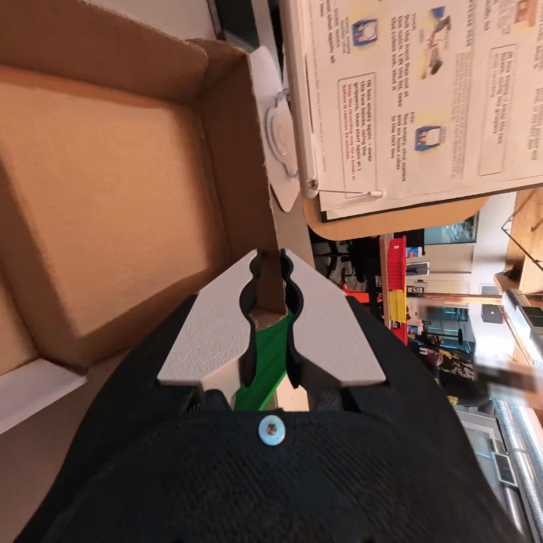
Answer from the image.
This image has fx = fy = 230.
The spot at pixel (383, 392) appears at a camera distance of 0.061 metres.
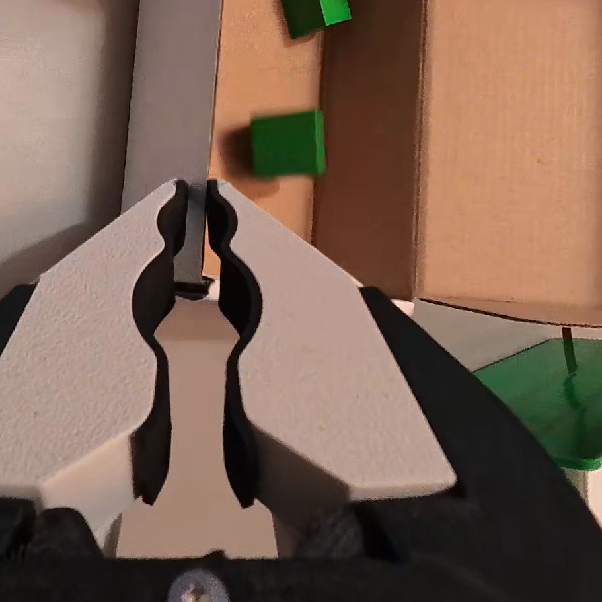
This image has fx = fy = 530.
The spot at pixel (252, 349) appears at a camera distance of 0.083 metres.
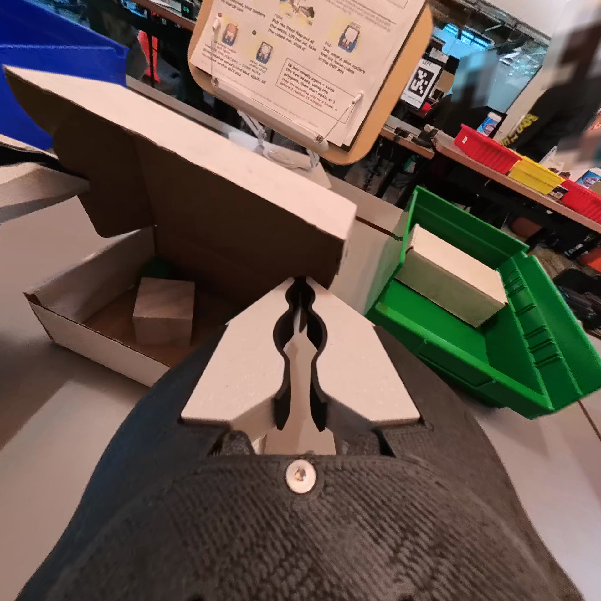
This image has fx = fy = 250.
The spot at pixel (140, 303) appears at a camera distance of 0.184 metres.
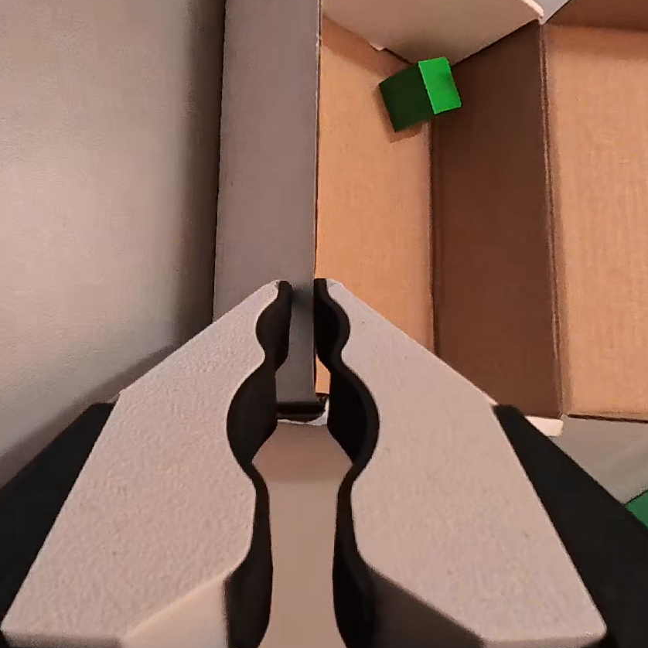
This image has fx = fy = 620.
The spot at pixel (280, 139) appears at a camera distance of 0.168 metres.
